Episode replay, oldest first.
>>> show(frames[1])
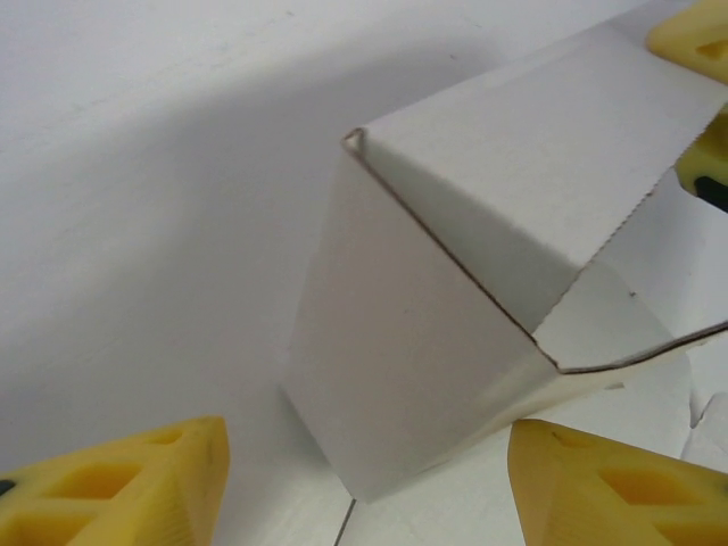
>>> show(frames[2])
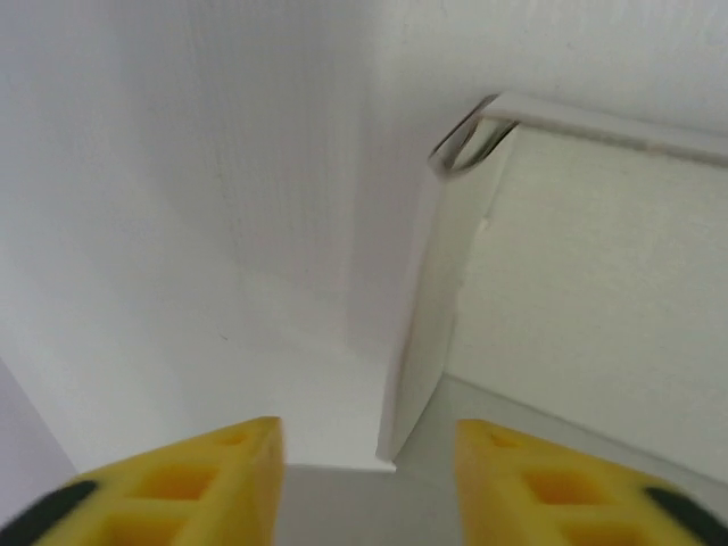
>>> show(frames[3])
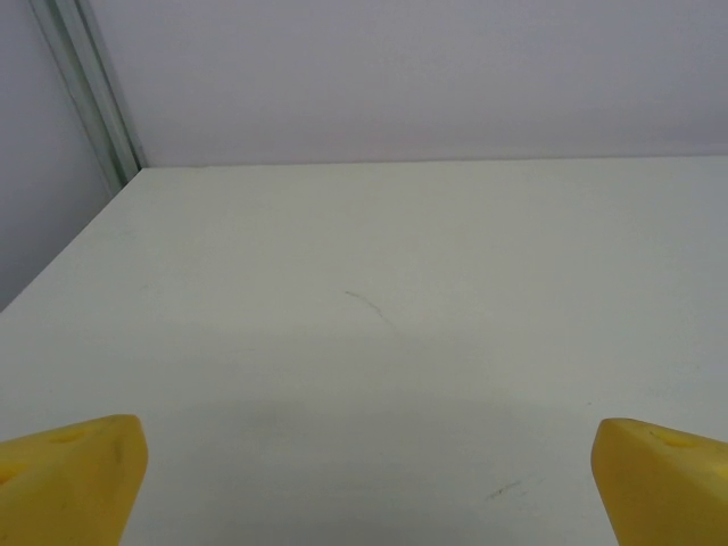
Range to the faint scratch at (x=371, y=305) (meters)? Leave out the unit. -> 0.282
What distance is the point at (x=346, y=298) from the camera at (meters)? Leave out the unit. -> 0.288
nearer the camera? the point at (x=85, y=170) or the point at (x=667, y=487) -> point at (x=667, y=487)
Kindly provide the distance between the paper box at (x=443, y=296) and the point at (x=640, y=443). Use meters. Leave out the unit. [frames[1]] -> 0.198
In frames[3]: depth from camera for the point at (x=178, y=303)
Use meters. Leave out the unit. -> 0.293
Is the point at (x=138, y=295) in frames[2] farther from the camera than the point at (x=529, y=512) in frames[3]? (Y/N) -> Y
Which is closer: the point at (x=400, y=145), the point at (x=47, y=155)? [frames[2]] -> point at (x=400, y=145)
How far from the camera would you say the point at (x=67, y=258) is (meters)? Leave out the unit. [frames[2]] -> 0.243
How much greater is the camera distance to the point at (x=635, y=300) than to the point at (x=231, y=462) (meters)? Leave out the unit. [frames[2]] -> 0.049
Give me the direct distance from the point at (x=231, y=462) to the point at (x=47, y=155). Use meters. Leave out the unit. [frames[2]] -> 0.194
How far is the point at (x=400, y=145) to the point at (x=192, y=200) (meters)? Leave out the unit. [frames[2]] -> 0.091
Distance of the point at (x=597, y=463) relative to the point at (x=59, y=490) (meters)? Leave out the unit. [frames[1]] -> 0.082
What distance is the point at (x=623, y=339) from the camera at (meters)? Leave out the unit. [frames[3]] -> 0.248
